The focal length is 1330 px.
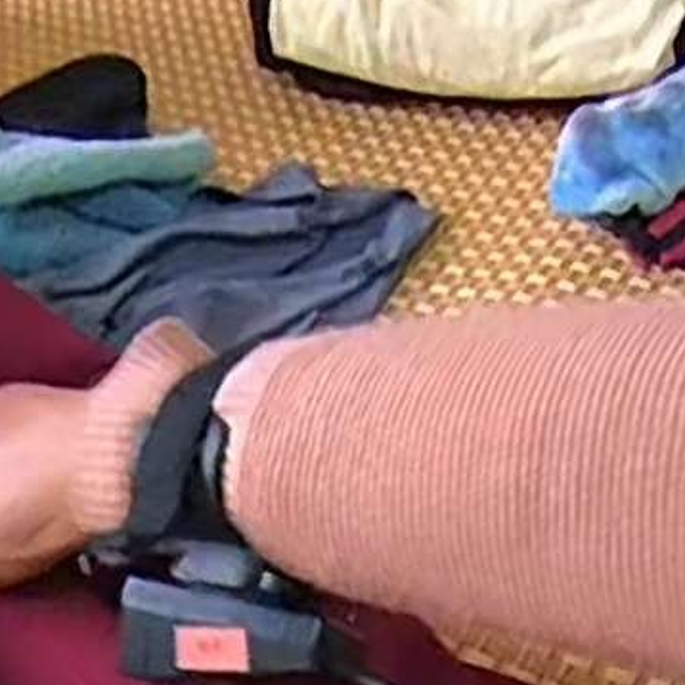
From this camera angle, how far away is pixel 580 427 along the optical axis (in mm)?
303

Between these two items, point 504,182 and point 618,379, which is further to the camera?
point 504,182

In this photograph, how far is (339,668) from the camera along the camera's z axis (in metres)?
0.384

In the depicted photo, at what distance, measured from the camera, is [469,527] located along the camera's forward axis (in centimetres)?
32.8

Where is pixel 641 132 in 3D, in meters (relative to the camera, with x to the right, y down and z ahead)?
(0.140, -0.098, 0.616)

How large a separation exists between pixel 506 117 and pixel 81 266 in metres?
0.267

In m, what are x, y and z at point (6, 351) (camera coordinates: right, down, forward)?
(-0.139, 0.004, 0.566)

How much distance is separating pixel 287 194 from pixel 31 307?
16.4cm

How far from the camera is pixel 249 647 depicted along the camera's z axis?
388mm

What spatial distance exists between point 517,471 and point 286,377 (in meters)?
0.084

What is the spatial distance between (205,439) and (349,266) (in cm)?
28.0

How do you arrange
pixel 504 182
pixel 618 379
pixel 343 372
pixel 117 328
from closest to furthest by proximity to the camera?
pixel 618 379, pixel 343 372, pixel 117 328, pixel 504 182

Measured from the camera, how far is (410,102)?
79.6 centimetres

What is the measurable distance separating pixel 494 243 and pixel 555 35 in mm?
128

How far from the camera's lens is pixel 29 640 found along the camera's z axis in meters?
0.458

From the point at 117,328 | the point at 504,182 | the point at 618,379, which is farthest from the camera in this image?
the point at 504,182

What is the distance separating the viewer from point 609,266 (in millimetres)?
635

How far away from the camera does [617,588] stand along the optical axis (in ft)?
1.006

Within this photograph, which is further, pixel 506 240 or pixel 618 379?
pixel 506 240

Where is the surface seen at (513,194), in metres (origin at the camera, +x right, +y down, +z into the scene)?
(0.092, -0.079, 0.707)

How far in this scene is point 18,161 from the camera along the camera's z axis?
0.669m

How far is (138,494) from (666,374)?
0.544 ft
